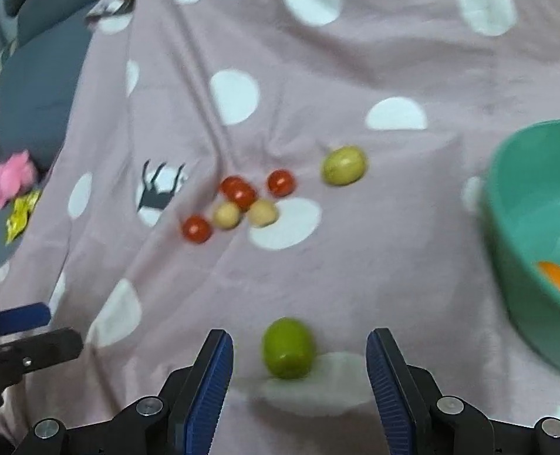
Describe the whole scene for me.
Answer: A greyish cloth with pale spots covers the surface, and several small red, yellowish and green round items lie on it. Dark gripper fingers reach in from the bottom, and part of a green container is visible on the right. Something pink and something yellow are blurred in the background on the left.
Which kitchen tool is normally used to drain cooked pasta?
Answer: A colander
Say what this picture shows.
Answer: A gripper's dark fingers are on either side of a small round green item on a spotted cloth, with more small round items further back.
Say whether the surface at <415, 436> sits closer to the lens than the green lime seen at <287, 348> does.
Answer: Yes
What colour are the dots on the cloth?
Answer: White
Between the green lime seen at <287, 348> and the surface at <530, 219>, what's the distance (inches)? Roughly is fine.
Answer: 8
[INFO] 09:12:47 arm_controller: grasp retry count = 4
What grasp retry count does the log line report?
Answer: 4
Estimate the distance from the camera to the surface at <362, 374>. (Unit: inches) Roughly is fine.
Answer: 8
